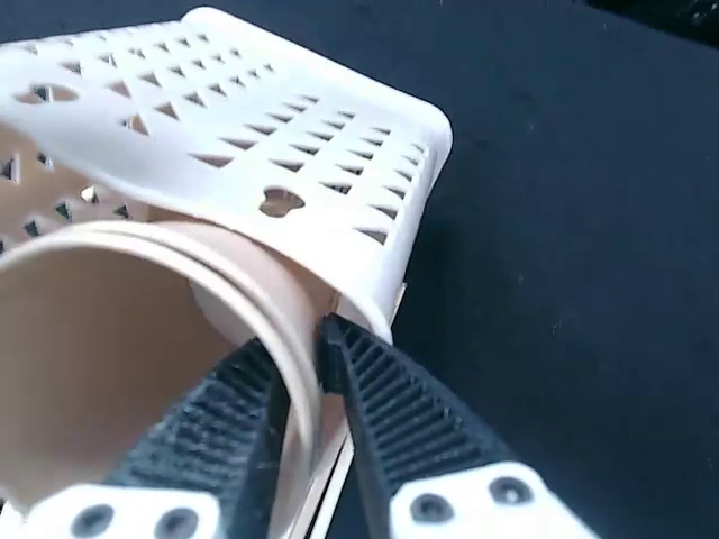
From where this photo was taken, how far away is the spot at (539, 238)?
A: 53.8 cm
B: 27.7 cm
B

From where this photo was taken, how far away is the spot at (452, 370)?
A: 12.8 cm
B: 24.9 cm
B

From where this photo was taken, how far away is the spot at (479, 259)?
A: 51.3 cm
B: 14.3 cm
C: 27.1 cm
C

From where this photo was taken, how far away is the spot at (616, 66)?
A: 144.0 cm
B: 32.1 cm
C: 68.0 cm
B

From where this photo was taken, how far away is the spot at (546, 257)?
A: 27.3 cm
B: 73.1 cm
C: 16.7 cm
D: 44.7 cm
A

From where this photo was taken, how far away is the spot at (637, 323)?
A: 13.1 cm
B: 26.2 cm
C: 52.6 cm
B

